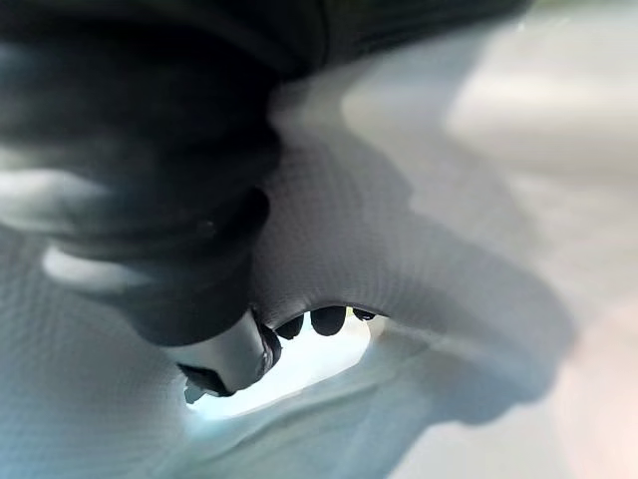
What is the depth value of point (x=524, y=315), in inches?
3.6

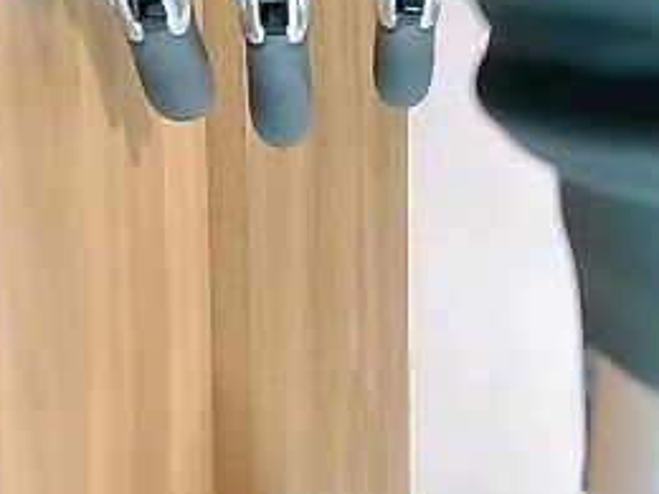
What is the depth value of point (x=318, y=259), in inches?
10.9

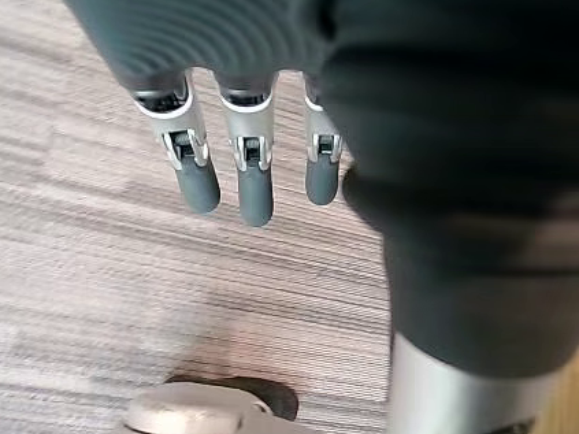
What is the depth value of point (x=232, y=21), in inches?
2.9

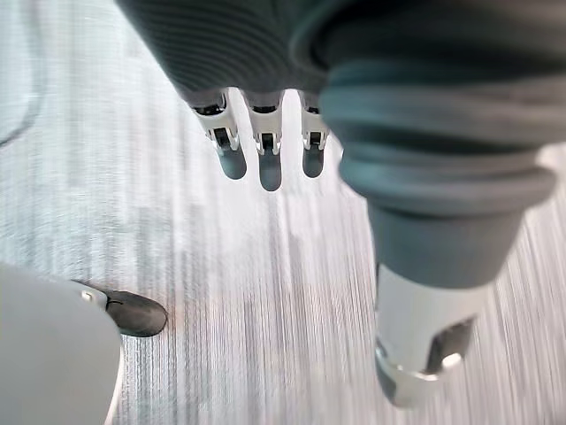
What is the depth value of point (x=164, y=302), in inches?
20.6

